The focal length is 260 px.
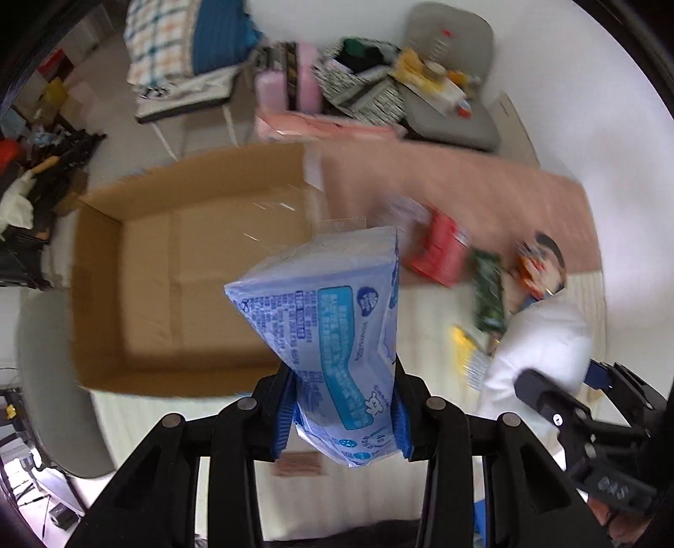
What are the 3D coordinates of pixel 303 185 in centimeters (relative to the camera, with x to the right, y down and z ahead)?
(-5.2, -14.3, 34.3)

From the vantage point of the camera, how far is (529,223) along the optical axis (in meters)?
0.404

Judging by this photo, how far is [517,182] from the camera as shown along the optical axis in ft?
1.351

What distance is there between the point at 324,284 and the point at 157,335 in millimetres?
347

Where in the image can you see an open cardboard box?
(105, 261)

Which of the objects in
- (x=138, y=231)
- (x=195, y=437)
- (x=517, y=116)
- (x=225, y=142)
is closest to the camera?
(x=195, y=437)

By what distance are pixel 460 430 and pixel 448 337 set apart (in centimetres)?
32.5

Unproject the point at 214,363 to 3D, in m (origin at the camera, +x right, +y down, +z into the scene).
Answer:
(-0.171, 0.105, 0.311)

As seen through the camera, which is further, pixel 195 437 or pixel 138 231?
pixel 138 231

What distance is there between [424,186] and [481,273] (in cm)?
16.6

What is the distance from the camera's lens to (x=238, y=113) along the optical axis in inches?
42.87

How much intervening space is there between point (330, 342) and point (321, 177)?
32.7cm

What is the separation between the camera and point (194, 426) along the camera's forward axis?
0.066 meters

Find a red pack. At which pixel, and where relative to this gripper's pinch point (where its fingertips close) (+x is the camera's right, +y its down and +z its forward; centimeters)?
[442,249], offset (15.1, -8.9, 22.3)

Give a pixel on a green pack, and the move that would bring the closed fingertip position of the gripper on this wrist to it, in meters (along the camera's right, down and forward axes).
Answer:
(489, 291), offset (0.234, -0.027, 0.225)

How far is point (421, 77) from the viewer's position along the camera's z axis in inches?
25.85

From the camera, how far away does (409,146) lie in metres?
0.384

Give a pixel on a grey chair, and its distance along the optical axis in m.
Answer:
(449, 128), 0.729 m

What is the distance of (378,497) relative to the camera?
0.324 m

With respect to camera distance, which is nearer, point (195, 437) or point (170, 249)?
point (195, 437)

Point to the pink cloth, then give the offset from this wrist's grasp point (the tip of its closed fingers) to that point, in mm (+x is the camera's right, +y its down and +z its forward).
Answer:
[485,190], offset (267, -210, 265)

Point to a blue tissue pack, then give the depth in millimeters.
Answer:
[333, 333], 87 millimeters

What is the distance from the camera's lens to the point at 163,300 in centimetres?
31.0
